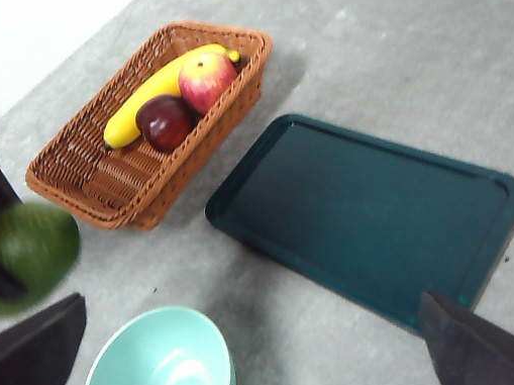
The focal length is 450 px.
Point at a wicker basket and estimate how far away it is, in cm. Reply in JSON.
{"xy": [126, 187], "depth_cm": 53.8}
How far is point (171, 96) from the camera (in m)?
0.526
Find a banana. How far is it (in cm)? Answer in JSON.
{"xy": [121, 131], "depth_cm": 54.5}
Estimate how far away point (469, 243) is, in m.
0.374
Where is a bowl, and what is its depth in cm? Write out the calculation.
Position in the image: (160, 384)
Edges: (89, 373), (233, 373)
Apparent span = 233 - 89 = 144 px
Physical span: about 11.5 cm
Depth = focal length * physical span / apparent span = 450 * 11.5 / 144 = 35.9 cm
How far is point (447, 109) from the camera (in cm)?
46.5
